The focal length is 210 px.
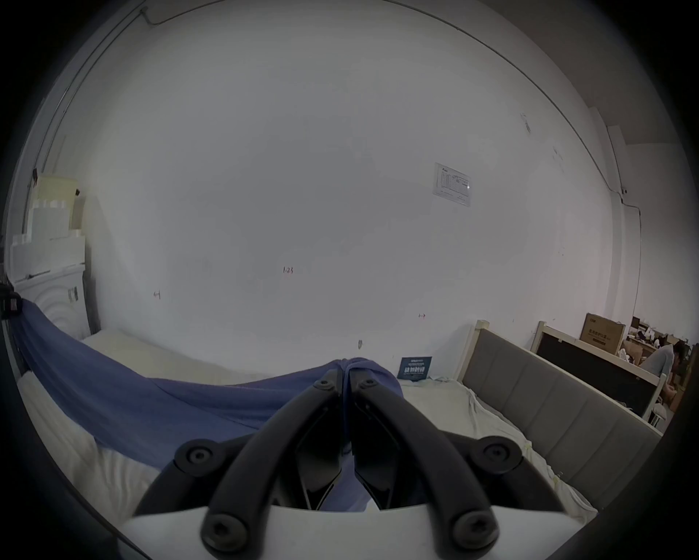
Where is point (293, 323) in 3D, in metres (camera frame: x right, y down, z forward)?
(-0.230, 0.178, 0.819)

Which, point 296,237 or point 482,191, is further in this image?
point 482,191

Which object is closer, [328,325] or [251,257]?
[251,257]

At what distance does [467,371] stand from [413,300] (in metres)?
0.493

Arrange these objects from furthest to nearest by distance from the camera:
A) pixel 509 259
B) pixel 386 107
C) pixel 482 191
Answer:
pixel 509 259 → pixel 482 191 → pixel 386 107

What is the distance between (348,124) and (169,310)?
1.145 meters

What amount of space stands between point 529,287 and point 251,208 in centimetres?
166.4

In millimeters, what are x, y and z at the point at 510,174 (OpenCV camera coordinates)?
(976, -644, 902)

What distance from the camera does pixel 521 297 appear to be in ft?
3.438

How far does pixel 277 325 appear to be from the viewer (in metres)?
0.808

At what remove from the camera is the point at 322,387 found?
0.084 m

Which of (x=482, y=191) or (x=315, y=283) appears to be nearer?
(x=315, y=283)

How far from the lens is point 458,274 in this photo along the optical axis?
92.0 cm

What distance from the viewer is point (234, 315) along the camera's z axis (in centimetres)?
76.9

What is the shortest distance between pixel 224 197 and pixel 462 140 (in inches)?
45.84

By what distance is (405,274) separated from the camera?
0.870 metres

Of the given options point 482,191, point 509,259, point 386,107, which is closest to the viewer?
point 386,107

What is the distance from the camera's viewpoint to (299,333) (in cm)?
83.0

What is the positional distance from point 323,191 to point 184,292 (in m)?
0.734

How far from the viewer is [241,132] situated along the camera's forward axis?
0.642m

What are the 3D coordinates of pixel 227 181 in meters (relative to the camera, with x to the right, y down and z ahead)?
(-0.489, -0.397, 0.674)

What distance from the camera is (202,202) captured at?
0.668 m

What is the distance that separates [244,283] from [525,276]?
1581 millimetres
